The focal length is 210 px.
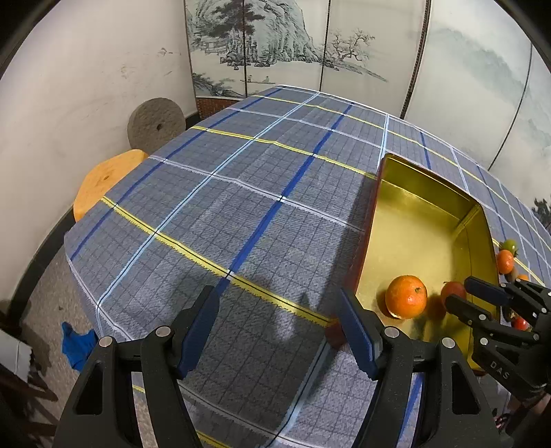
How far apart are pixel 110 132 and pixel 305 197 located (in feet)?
4.702

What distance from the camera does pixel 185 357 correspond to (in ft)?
0.209

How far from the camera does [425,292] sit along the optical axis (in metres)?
0.145

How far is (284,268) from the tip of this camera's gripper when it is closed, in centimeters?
6.2

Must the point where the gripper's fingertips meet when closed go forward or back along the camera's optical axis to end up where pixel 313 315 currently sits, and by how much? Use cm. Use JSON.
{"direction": "forward", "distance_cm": 3.7}

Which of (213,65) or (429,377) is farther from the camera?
(213,65)

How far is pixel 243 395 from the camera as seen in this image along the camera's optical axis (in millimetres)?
123

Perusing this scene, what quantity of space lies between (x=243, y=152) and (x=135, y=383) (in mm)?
320

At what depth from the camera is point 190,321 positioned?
7.8 centimetres

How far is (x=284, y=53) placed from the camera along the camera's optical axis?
2.807 feet

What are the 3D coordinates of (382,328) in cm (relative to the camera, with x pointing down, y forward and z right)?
(4.0, 7.4, 4.5)

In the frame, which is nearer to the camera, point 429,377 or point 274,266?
point 429,377

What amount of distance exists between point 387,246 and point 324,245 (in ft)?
0.243

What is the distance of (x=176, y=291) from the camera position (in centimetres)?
17.5

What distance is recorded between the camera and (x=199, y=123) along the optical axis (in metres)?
0.369

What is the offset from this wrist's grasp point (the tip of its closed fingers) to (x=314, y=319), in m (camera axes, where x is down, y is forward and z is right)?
(0.038, 0.035, 0.033)

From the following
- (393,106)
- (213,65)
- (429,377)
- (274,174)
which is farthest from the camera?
(213,65)

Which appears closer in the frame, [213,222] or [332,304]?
[332,304]

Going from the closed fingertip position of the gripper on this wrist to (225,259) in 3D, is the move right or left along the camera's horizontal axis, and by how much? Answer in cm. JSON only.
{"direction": "left", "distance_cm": 4.8}

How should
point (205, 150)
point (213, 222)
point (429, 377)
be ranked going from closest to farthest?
point (429, 377), point (213, 222), point (205, 150)

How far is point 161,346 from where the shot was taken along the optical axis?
62 mm

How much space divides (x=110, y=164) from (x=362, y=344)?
859 millimetres

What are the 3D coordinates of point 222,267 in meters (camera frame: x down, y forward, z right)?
(0.032, 0.192, -0.050)

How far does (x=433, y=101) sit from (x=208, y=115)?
155.3 centimetres

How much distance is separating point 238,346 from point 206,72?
5.383ft

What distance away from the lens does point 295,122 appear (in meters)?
0.372

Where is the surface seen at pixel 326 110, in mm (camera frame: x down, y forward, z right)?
(-283, 422, 118)
